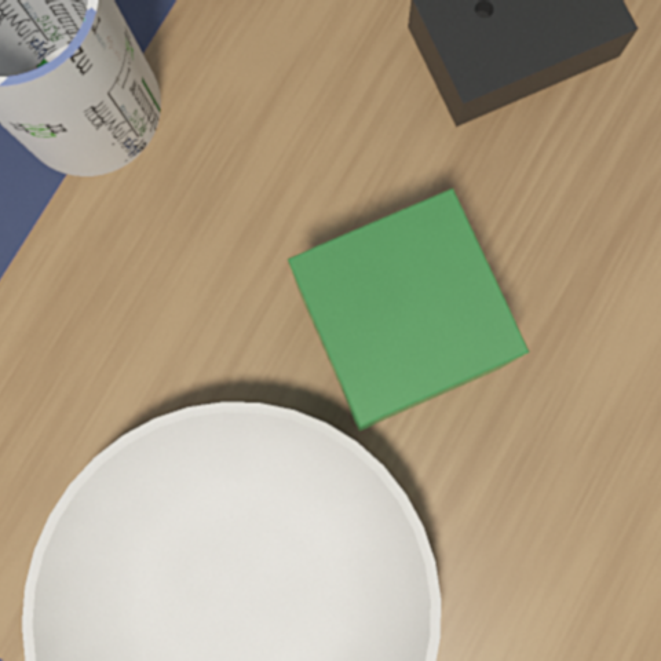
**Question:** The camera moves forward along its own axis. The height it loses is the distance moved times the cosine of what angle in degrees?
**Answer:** 8°.

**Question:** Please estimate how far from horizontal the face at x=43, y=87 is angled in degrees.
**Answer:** 90°.

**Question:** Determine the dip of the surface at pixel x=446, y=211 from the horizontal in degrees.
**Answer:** 0°.

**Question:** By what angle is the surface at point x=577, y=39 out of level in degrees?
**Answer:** 0°.

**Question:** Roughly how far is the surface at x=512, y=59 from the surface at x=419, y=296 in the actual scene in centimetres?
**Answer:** 10.0 cm.

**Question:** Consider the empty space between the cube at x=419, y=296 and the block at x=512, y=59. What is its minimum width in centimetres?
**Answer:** 4.0 cm.

